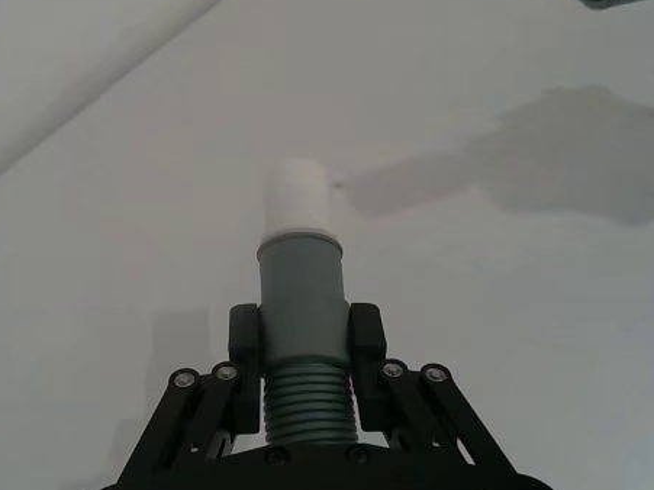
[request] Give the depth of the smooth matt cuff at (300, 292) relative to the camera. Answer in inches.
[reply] That's 5.8 in.
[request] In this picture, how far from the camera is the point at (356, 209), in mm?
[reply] It's about 243 mm away.
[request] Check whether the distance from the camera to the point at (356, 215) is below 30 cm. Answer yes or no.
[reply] yes
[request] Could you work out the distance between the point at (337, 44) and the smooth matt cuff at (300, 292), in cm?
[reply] 20.1 cm or so.
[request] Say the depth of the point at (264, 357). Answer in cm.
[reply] 14.1 cm.
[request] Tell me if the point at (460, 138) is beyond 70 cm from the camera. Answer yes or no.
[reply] no
